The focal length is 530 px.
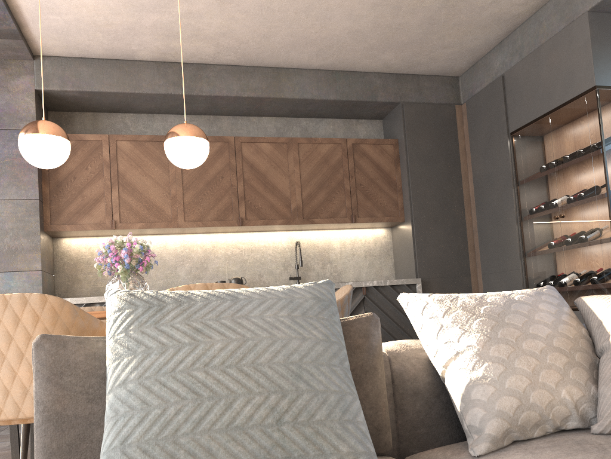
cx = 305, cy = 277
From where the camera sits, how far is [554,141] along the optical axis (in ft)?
14.1

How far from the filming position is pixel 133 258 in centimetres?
261

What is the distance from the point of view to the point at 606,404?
118 centimetres

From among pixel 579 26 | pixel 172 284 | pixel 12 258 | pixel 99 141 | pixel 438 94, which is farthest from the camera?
pixel 438 94

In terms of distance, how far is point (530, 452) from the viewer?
1109 millimetres

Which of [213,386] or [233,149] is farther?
[233,149]

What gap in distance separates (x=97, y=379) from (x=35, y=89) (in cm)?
429

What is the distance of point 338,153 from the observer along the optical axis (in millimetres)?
5284

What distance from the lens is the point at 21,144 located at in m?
2.56

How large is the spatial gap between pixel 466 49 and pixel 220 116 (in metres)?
2.47

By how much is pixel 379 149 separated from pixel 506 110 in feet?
4.09

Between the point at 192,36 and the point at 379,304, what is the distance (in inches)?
113

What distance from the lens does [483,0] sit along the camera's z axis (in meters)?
4.17

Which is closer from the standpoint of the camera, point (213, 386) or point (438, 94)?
point (213, 386)

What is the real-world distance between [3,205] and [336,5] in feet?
10.3

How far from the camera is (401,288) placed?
5102 mm

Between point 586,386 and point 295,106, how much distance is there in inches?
179

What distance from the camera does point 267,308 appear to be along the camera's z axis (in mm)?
1120

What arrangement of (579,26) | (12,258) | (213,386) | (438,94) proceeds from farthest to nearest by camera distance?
(438,94) > (12,258) > (579,26) > (213,386)

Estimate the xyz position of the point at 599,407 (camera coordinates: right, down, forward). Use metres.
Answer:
(0.67, 0.30, 1.20)

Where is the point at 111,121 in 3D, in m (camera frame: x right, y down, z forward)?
(-1.88, -1.52, 5.10)

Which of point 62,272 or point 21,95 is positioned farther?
point 62,272

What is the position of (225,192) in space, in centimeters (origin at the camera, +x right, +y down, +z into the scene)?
(-76, -81, 497)
